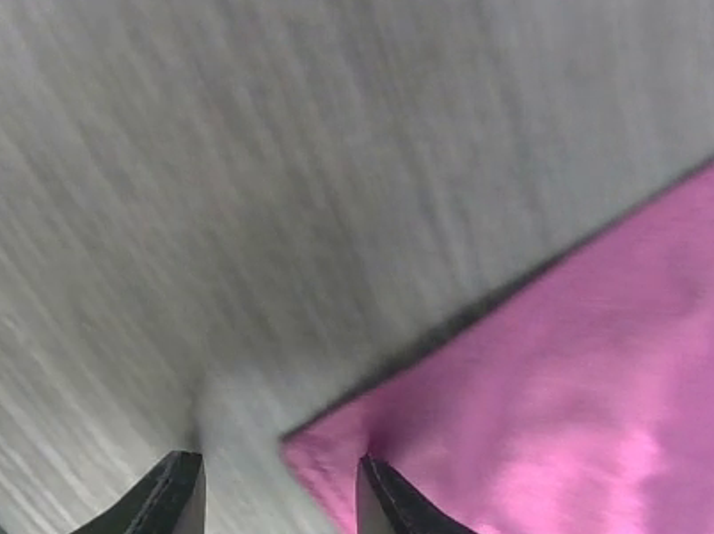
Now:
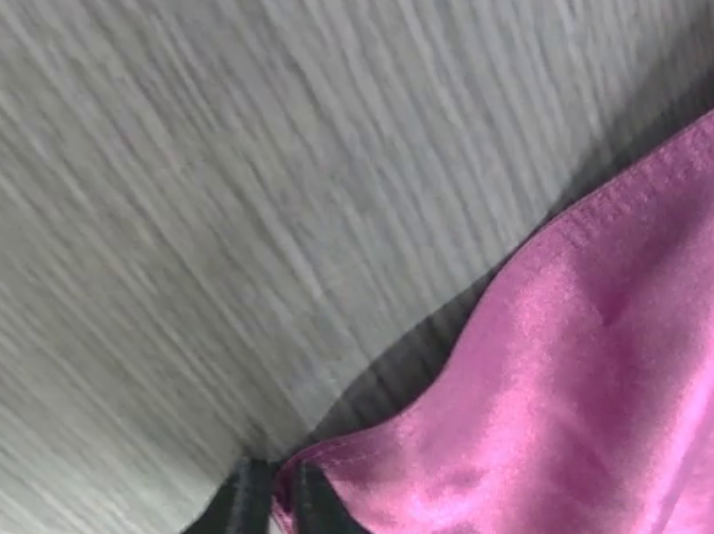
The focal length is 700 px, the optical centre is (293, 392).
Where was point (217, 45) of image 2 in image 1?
[427, 27]
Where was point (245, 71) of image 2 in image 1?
[448, 57]
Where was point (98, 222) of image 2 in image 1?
[277, 179]
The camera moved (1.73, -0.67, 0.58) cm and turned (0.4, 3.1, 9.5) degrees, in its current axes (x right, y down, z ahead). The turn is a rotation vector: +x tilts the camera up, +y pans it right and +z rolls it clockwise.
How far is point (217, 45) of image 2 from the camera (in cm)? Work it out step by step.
In image 1: (427, 27)
Lens distortion: small
Corrected for the turn = (427, 27) rotated by (-0.4, -3.1, -9.5) degrees = (327, 22)
Disparity in x = 327 - 217 = 110 px
Pixels from centre = 327 - 293 = 34 px
Depth = (focal length * move right - pixels from centre * move ahead) / disparity = (700 * 1.73 - 34 * 0.58) / 110 = (1211 - 19.72) / 110 = 1191.28 / 110 = 10.8 cm
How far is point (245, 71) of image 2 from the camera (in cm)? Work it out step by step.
In image 1: (448, 57)
Lens distortion: small
Corrected for the turn = (448, 57) rotated by (-0.4, -3.1, -9.5) degrees = (352, 48)
Disparity in x = 352 - 245 = 107 px
Pixels from centre = 352 - 293 = 59 px
Depth = (focal length * move right - pixels from centre * move ahead) / disparity = (700 * 1.73 - 59 * 0.58) / 107 = (1211 - 34.22) / 107 = 1176.78 / 107 = 11.0 cm
